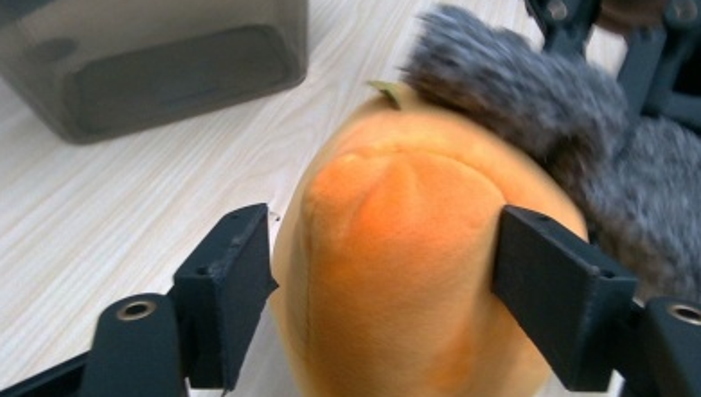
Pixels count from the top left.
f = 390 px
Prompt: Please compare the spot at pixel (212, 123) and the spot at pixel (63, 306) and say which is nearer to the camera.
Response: spot at pixel (63, 306)

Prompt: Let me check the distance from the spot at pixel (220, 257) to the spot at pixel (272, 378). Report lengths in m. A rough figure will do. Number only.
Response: 0.13

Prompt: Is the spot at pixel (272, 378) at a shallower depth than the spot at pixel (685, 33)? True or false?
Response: False.

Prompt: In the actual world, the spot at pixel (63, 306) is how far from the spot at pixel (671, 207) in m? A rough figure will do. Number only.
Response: 0.27

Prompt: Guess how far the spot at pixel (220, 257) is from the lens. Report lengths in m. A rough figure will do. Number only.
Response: 0.07

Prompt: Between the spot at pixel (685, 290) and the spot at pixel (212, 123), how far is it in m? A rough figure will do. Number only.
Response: 0.29

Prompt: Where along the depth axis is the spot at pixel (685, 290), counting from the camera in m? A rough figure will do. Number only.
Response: 0.12

